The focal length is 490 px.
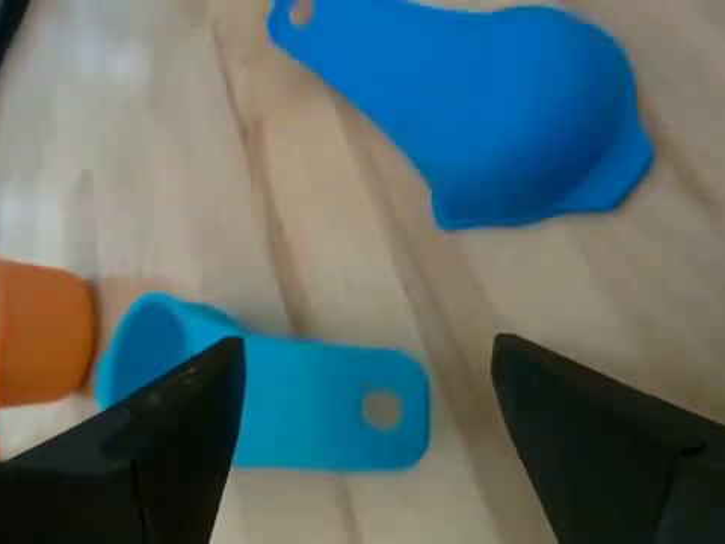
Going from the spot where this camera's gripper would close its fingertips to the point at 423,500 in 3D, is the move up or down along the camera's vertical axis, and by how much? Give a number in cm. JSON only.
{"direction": "down", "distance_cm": 4.0}

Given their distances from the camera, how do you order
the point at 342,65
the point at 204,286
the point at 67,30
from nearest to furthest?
the point at 342,65 < the point at 204,286 < the point at 67,30

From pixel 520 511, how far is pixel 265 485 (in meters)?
0.089

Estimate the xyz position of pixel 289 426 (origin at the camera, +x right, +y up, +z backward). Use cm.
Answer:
(-1.8, -3.8, -11.9)

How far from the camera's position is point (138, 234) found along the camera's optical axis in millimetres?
249

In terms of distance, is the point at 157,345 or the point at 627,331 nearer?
the point at 627,331

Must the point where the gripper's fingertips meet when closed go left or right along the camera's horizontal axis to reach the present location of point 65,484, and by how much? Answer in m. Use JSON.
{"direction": "left", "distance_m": 0.030}

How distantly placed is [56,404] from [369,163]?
10.23 inches

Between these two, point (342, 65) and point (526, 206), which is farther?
point (342, 65)

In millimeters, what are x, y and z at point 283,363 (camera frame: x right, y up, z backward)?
(-20, -23, -120)

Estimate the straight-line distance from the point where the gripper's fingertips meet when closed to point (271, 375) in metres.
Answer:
0.027

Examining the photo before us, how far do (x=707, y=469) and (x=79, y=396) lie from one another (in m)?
0.294

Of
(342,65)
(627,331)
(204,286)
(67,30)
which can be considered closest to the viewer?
(627,331)

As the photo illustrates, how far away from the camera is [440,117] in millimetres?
125

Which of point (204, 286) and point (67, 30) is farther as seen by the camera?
point (67, 30)

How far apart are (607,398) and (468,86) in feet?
0.251

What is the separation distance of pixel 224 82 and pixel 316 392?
6.28 inches

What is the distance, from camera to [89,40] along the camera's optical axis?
0.337 m

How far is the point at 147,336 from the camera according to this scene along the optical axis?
0.573 feet

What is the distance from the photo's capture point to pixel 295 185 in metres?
0.177

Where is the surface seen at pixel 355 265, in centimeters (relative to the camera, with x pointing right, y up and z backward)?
(-0.3, 0.2, -15.5)

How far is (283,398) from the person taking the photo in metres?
0.119

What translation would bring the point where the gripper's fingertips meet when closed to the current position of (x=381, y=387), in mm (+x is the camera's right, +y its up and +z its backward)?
(2, -8, -10)

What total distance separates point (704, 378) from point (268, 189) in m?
0.145

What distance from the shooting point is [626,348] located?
106 millimetres

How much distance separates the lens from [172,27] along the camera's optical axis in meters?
0.257

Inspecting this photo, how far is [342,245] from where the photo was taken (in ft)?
0.523
